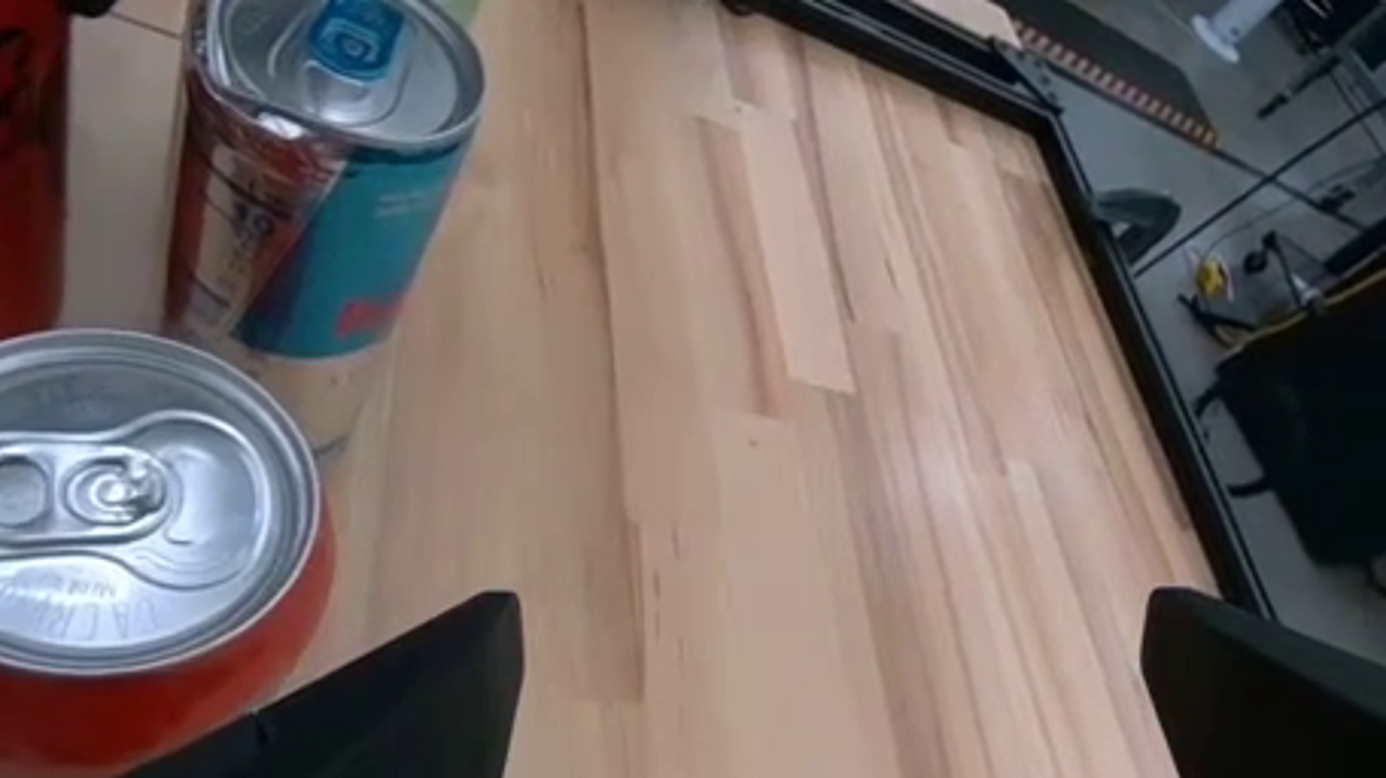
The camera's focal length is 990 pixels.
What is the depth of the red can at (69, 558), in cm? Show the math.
True size ≈ 6.1 cm
Endpoints: (69, 332), (69, 764)
Size in pixels = 764 - 332 = 432 px
Depth = focal length × true size / size in pixels = 990 × 6.1 / 432 = 14.0 cm
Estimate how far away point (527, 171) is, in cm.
46.0
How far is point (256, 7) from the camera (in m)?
0.181
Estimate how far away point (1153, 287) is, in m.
2.729
